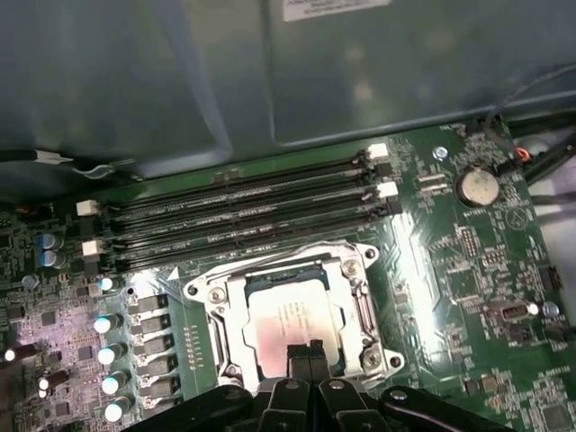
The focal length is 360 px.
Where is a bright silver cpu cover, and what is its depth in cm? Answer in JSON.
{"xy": [268, 303], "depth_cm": 17.7}
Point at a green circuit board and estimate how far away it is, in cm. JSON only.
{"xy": [454, 263], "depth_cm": 19.0}
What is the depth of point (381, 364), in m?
0.176
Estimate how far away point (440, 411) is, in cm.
9.7
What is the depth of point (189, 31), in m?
0.095
